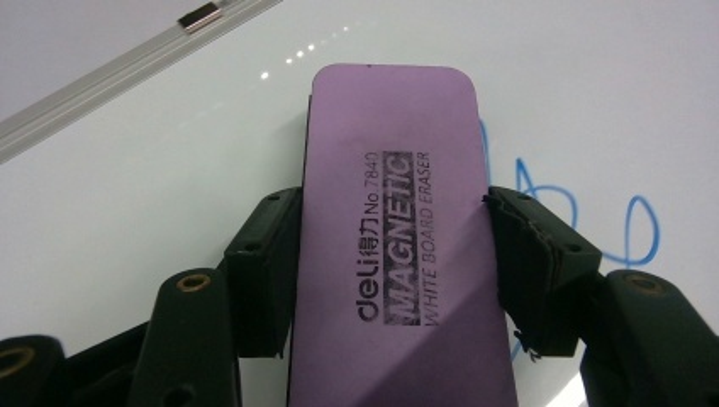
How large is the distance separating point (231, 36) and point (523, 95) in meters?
0.13

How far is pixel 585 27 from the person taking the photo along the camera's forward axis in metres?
0.16

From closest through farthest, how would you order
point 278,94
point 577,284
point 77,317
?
1. point 577,284
2. point 77,317
3. point 278,94

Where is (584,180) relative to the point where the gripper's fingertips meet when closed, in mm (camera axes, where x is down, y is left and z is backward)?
(-16, -71, -17)

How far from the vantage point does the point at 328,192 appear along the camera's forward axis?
9.0 cm

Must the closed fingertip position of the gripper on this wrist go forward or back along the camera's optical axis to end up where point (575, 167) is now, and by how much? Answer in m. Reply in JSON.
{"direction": "forward", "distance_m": 0.019}

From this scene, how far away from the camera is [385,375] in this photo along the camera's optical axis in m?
0.07

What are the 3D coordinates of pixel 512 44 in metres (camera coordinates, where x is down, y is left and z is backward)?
(-0.068, -0.065, -0.156)

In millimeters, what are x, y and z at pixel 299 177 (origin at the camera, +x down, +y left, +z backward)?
(-10, 22, -133)

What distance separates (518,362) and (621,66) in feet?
0.42

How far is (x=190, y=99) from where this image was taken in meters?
0.15

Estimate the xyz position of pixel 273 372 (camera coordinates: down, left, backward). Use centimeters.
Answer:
(5.0, 2.5, -10.8)

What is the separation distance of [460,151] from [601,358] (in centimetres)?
5.4

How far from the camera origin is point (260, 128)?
0.14m

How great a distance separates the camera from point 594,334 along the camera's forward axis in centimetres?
6.3

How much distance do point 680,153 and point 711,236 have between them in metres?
0.03

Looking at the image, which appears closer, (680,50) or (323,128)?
(323,128)

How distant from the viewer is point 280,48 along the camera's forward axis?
0.16m

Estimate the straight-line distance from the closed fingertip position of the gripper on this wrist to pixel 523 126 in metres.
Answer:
0.07

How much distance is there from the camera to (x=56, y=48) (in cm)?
17.0

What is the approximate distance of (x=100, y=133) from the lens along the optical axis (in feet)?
0.47

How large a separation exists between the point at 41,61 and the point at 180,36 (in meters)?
0.07

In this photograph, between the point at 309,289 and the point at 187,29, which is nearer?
the point at 309,289

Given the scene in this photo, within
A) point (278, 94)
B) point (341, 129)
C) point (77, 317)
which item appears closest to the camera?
point (341, 129)

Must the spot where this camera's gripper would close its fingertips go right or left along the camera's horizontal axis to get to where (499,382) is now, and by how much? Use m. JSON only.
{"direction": "right", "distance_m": 0.019}

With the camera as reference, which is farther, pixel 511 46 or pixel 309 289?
pixel 511 46

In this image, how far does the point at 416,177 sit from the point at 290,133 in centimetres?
6.7
